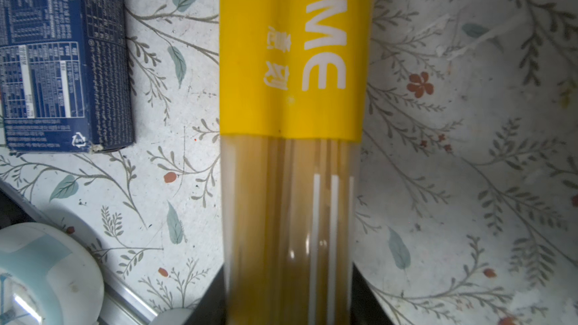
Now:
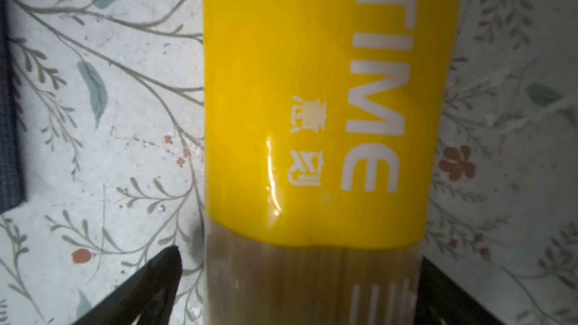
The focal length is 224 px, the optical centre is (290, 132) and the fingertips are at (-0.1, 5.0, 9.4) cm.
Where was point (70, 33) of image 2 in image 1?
[163, 29]
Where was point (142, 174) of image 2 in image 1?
[208, 116]
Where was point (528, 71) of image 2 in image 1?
[461, 15]
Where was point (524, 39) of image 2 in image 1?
out of view
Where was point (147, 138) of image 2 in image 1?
[211, 91]
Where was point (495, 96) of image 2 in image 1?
[441, 35]
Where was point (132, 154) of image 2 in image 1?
[201, 103]
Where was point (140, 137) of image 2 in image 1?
[207, 91]
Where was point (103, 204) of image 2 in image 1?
[183, 139]
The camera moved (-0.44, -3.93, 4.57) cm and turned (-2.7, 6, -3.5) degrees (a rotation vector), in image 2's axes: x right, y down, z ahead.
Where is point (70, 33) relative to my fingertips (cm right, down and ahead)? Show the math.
Same point in image 1: (163, 29)
Lens distortion: small
With the camera's turn undone = (163, 29) rotated by (2.7, -6, 3.5) degrees = (134, -1)
Parallax in x = 134 - 70 = 64 px
Pixels from centre = 134 - 290 = -156 px
Depth = (focal length * move right - pixels from centre * move ahead) / parallax = (224 * (-0.44) - (-156) * 4.57) / 64 = (-98.56 - (-712.92)) / 64 = 614.36 / 64 = 9.6 cm
Right of the camera: about -9.4 cm
Down from the camera: about -4.0 cm
From the fingertips = (right, down, depth) - fingertips = (-9.4, -4.0, 9.6) - (-0.1, 5.0, 9.4) = (-9.3, -9.0, 0.2) cm
Would closing now pinch that exact spot? no
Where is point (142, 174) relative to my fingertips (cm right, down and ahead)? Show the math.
Same point in image 1: (208, 116)
Lens distortion: small
With the camera's turn undone = (208, 116) rotated by (2.7, -6, 3.5) degrees = (181, 98)
Parallax in y = 98 - 174 = -76 px
Pixels from centre = 98 - 132 = -34 px
Depth = (focal length * move down - pixels from centre * move ahead) / parallax = (224 * (-3.93) - (-34) * 4.57) / (-76) = (-880.32 - (-155.38)) / (-76) = -724.94 / (-76) = 9.5 cm
Right of the camera = (x - centre x) * depth / focal length = (142 - 290) * 9.5 / 224 = -6.3 cm
Down from the camera = (y - centre y) * depth / focal length = (174 - 132) * 9.5 / 224 = 1.8 cm
From the fingertips = (right, down, depth) - fingertips = (-6.3, 1.8, 9.5) - (-0.1, 5.0, 9.4) = (-6.2, -3.2, 0.1) cm
Would closing now pinch that exact spot? no
